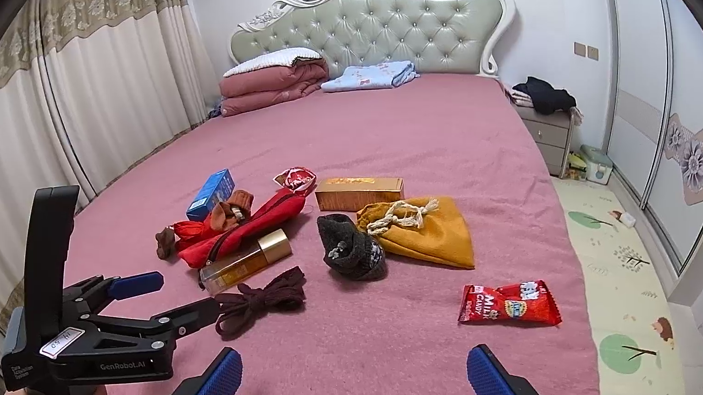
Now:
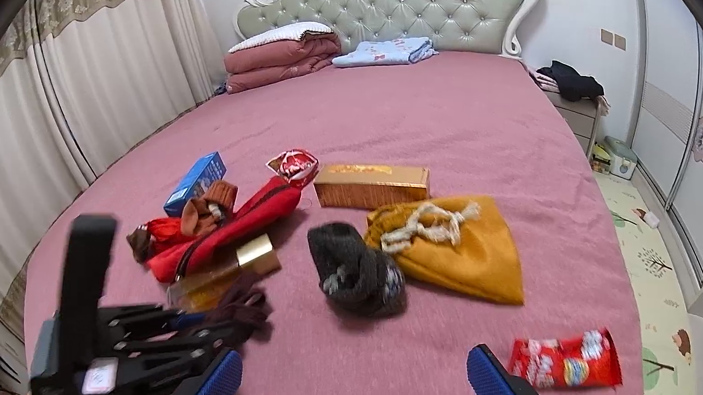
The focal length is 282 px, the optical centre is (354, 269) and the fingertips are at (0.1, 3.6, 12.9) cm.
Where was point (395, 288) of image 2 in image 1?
[377, 256]
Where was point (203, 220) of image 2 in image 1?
[228, 219]
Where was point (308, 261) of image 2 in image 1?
[313, 247]
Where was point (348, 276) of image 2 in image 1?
[345, 248]
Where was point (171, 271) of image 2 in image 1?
[204, 257]
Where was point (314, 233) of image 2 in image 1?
[321, 219]
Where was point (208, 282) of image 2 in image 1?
[237, 263]
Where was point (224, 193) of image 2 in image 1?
[244, 199]
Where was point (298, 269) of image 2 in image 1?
[305, 254]
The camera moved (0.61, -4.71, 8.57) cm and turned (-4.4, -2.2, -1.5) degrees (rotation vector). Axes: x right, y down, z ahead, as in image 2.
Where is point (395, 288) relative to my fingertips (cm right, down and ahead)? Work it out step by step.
In image 1: (377, 256)
Lens distortion: small
Corrected for the turn = (377, 256) rotated by (4.4, 2.2, 1.5) degrees = (389, 235)
Disparity in y = 235 − 288 = -53 px
Pixels from centre = 235 − 269 = -34 px
Depth = (focal length × move down − pixels from centre × move ahead) ÷ disparity = (282 × (-4.71) − (-34) × 8.57) ÷ (-53) = (-1328.22 − (-291.38)) ÷ (-53) = -1036.84 ÷ (-53) = 19.6 cm
Right of the camera = (x − centre x) × depth ÷ focal length = (395 − 354) × 19.6 ÷ 282 = 2.8 cm
Down from the camera = (y − centre y) × depth ÷ focal length = (288 − 269) × 19.6 ÷ 282 = 1.3 cm
Offset = (right, down, depth) − fingertips = (2.8, 1.3, 19.6) − (0.1, 3.6, 12.9) = (2.7, -2.3, 6.7) cm
Between the fingers? no
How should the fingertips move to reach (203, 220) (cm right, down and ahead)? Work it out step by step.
In image 1: (228, 219)
Lens distortion: too large to triangulate
Estimated depth ≈ 26.9 cm
Right of the camera ≈ -16.3 cm
Down from the camera ≈ -5.2 cm
Offset = (right, down, depth) − fingertips = (-16.3, -5.2, 26.9) − (0.1, 3.6, 12.9) = (-16.4, -8.8, 14.0) cm
Between the fingers? no
